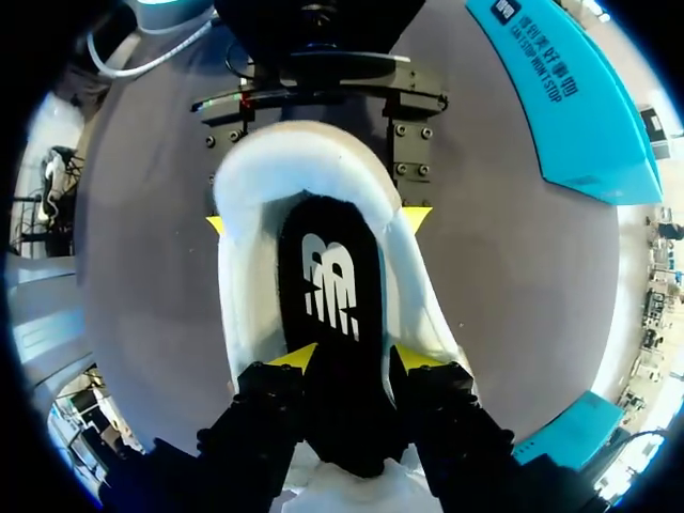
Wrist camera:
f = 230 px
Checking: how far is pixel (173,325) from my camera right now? About 14.9 cm.
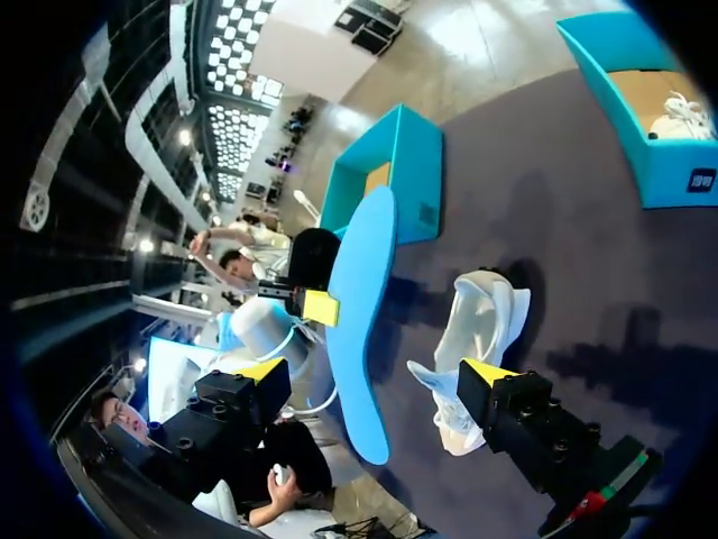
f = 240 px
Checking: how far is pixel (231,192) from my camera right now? About 660.0 cm.
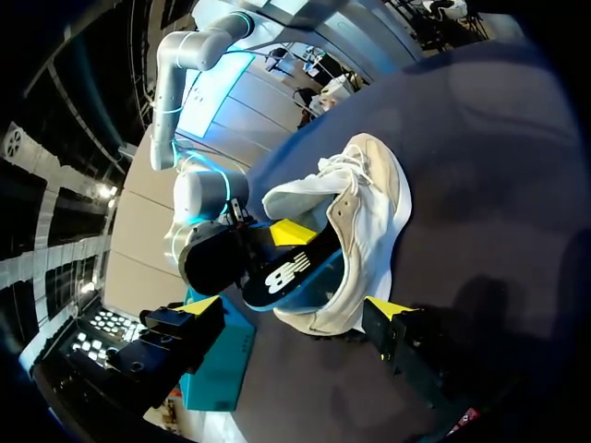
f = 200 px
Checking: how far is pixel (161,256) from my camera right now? About 194.4 cm.
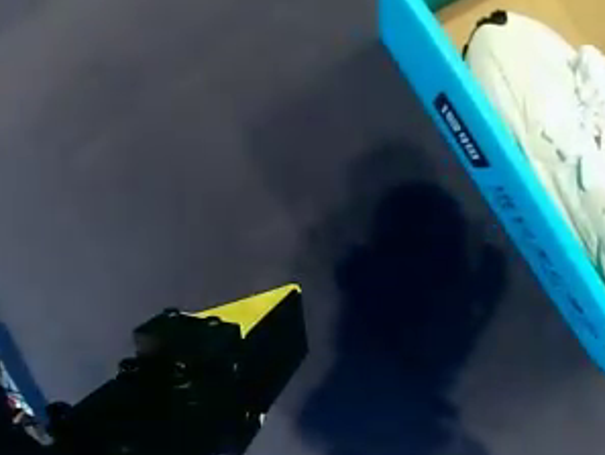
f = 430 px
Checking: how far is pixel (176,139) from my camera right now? About 37.8 cm.
